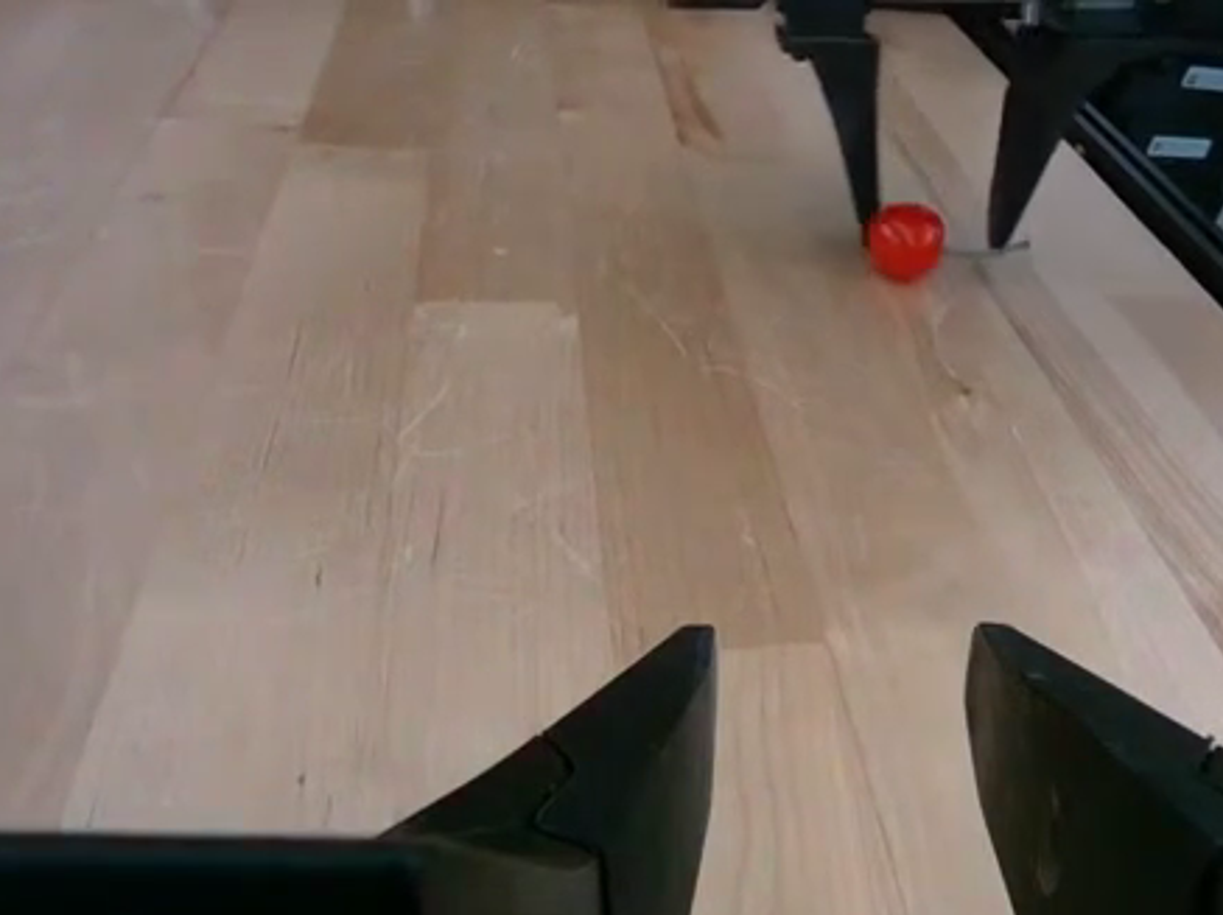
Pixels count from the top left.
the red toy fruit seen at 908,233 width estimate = 26 millimetres
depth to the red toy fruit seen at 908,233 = 302 millimetres
